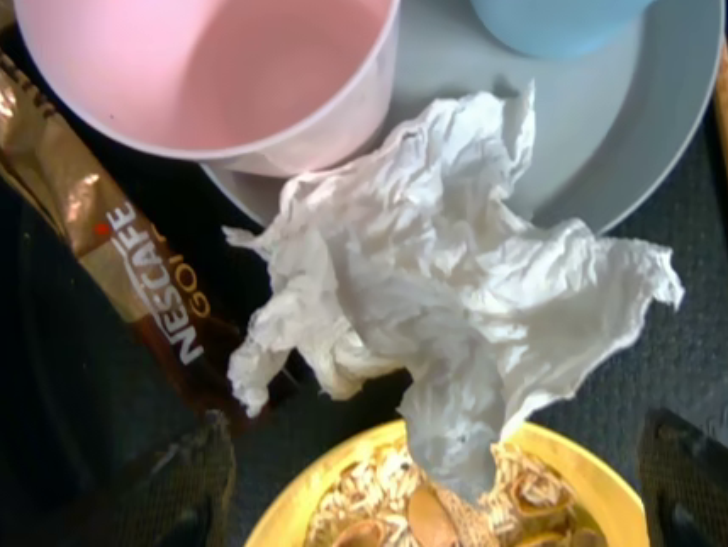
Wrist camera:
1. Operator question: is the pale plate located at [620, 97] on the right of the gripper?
Yes.
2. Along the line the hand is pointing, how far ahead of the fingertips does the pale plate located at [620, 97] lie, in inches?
~4.9 inches.
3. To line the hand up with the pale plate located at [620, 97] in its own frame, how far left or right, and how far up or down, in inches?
2.5 inches to the right; 1.3 inches up.
